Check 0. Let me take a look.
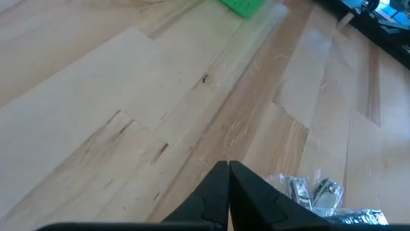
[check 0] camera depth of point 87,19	19.1 centimeters
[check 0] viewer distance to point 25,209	11.3 centimeters
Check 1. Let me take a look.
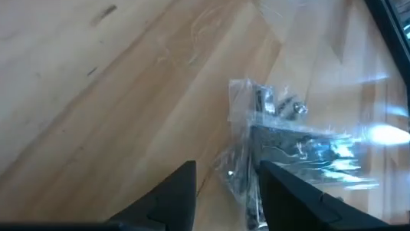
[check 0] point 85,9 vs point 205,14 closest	point 85,9
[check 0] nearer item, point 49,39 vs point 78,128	point 78,128
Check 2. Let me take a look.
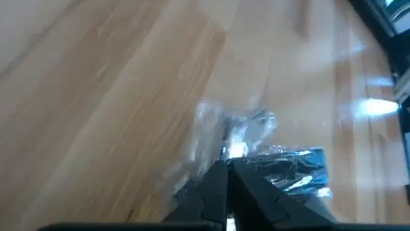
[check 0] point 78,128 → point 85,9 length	10.5 centimeters
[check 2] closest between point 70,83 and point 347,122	point 70,83
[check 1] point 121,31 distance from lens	11.3 centimeters
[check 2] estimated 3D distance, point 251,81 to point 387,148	24.2 centimeters
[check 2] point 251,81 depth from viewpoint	17.8 centimeters
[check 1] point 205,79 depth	13.9 centimeters
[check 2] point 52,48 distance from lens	10.4 centimeters
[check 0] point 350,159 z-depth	22.6 centimeters
